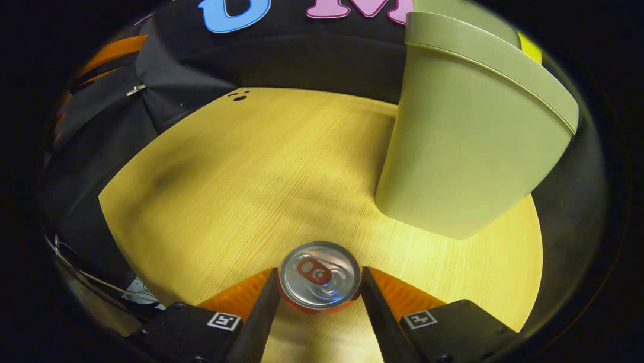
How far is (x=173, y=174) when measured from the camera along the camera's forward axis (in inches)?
12.99

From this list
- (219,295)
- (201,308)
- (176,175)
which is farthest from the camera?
(176,175)

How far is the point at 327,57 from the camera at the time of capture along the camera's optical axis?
447 millimetres

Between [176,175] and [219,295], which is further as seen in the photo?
[176,175]

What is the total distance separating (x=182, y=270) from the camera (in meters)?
0.187

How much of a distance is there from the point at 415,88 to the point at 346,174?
20.5 cm

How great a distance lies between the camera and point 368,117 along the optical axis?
17.94 inches

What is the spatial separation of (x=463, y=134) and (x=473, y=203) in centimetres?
9.7

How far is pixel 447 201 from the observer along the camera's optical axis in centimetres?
18.0

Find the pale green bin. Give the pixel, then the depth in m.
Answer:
(461,133), 0.123 m

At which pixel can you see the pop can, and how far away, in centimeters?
(319, 276), 11.6 centimeters

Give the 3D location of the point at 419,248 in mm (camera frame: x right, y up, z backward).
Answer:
(129, -98, -213)

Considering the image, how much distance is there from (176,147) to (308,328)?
0.553 m

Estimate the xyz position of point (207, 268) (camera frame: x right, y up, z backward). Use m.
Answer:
(-0.154, -0.129, -0.195)

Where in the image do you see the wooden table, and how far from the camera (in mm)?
(224, 169), 331 mm

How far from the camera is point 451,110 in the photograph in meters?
0.114

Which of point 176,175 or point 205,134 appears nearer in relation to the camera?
point 176,175

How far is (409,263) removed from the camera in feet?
0.652

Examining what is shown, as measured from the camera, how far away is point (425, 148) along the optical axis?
0.153 m

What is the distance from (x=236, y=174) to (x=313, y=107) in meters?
0.322
